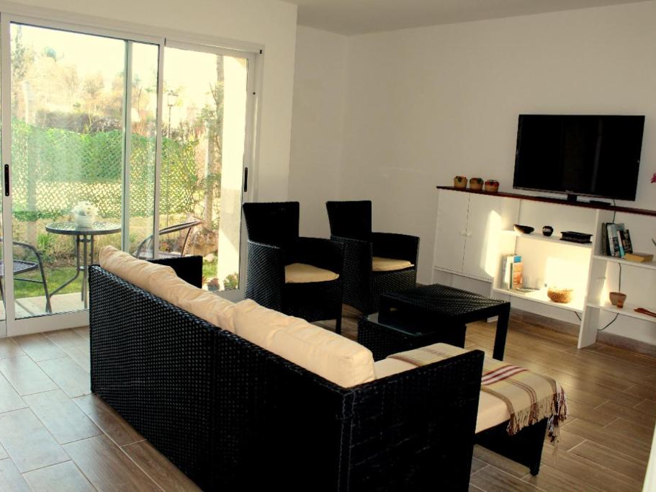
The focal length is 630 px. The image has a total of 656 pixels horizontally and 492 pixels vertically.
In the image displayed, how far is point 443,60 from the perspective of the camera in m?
6.05

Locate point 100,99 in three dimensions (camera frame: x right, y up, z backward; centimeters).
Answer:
(-164, 106, -450)

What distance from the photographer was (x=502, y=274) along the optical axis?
17.7 feet

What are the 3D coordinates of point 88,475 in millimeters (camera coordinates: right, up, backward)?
(-1006, -964, -2633)

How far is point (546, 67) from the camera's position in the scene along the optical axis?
5.25 meters

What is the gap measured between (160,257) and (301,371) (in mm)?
3436

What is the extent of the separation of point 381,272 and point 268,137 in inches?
61.1

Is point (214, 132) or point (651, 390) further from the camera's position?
point (214, 132)

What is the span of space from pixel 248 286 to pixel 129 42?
79.4 inches

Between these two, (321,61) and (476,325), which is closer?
(476,325)

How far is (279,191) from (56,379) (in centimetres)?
268

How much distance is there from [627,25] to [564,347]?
8.19 feet

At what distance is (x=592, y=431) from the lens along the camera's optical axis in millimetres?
3366

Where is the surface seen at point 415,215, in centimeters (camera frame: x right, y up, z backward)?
(91, 31, -646)

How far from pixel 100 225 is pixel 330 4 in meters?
2.67

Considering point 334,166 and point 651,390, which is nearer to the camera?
point 651,390

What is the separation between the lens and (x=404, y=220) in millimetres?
6597

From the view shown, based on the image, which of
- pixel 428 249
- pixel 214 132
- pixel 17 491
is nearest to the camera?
pixel 17 491

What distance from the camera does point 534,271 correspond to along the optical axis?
549 cm

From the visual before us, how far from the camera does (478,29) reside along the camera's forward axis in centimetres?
573

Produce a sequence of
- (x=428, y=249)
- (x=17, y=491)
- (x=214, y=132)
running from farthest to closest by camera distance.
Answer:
(x=428, y=249), (x=214, y=132), (x=17, y=491)

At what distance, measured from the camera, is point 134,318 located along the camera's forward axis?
9.41ft

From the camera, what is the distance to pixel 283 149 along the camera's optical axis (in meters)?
5.61
